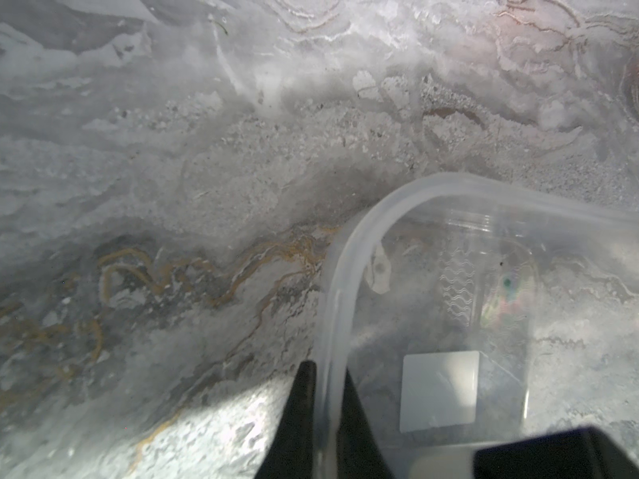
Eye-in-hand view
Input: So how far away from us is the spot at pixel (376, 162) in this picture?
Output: 123 millimetres.
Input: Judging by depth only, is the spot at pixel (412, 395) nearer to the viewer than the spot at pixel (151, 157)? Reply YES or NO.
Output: NO.
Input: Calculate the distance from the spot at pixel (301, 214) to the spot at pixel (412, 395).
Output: 98 millimetres.
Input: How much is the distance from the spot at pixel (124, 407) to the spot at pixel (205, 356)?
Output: 30 millimetres.
